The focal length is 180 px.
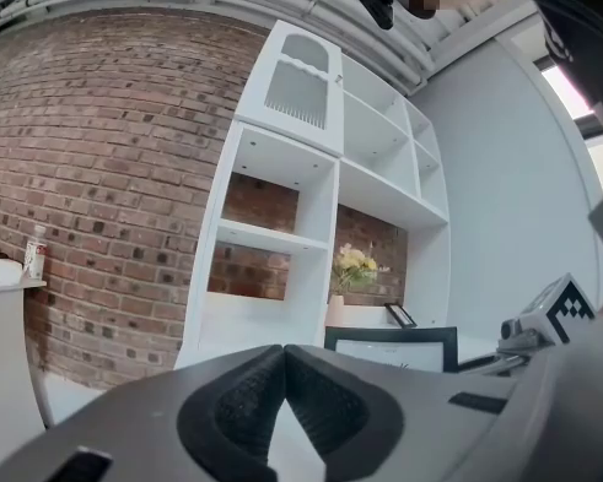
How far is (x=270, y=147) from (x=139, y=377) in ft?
2.80

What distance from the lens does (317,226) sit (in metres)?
0.50

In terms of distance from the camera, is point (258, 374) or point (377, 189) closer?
point (258, 374)

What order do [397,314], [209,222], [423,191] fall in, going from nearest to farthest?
1. [209,222]
2. [397,314]
3. [423,191]

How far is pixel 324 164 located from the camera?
49.6cm

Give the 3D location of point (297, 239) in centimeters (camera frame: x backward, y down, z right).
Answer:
(-39.8, -0.3, -0.8)

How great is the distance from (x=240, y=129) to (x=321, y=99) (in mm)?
287

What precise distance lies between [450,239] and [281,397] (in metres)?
0.98

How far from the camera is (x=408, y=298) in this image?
2.924 ft

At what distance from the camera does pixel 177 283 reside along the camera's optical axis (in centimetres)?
52.1

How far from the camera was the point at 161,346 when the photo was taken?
0.46m

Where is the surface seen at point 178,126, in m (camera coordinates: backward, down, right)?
(-0.570, -0.457, -0.468)

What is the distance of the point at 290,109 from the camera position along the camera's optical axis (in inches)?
17.03

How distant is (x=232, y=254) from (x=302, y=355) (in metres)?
0.58

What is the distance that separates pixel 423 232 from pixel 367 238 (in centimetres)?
30.2

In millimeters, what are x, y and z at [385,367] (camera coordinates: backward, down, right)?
(-70, 56, 39)

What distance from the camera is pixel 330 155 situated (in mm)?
478

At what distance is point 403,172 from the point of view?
732 millimetres

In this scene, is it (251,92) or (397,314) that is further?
(397,314)

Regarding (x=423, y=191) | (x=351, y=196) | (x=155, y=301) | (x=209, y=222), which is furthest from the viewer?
(x=423, y=191)

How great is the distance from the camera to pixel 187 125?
58.6cm

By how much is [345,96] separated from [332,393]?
792 mm

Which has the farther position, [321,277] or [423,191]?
[423,191]
